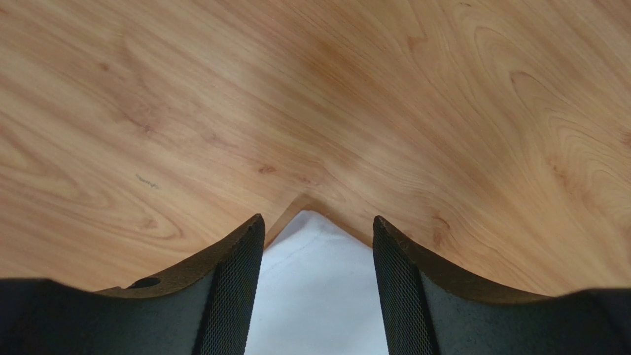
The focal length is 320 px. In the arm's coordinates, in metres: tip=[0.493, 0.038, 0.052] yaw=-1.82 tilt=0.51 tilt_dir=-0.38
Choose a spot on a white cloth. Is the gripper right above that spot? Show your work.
White cloth: pixel (316, 313)
Where the gripper would land: (314, 190)
Offset right in the image: about 0.002 m
Offset up in the image: about -0.094 m
Image right, in the arm's axes = (cos(yaw), sin(yaw)) = (cos(-1.82), sin(-1.82)) = (-0.247, -0.969)
Image up, in the arm's axes = (-sin(yaw), cos(yaw)) = (0.969, -0.247)
Move = offset right * image right + offset up * image up = 0.002 * (-0.247, -0.969) + (-0.094) * (0.969, -0.247) = (-0.092, 0.021) m
New position = tip + move = (0.493, 0.038) + (-0.092, 0.021) = (0.401, 0.059) m
Distance to move = sqrt((-0.092)^2 + 0.021^2) = 0.094 m
Lined up (within 0.02 m)? 0.094 >= 0.02, so no
